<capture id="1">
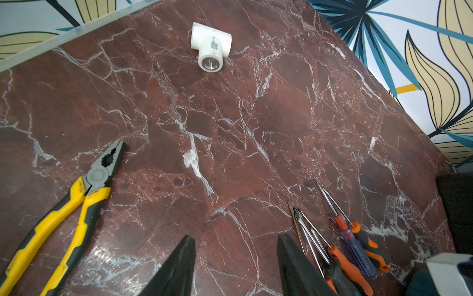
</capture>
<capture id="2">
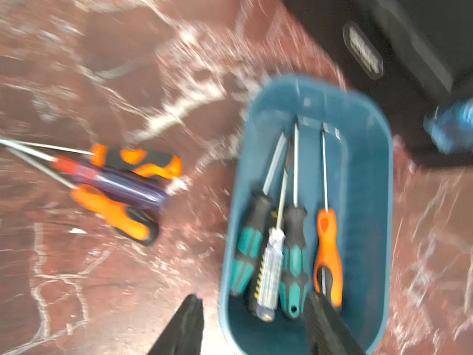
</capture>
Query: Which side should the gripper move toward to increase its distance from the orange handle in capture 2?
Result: Right
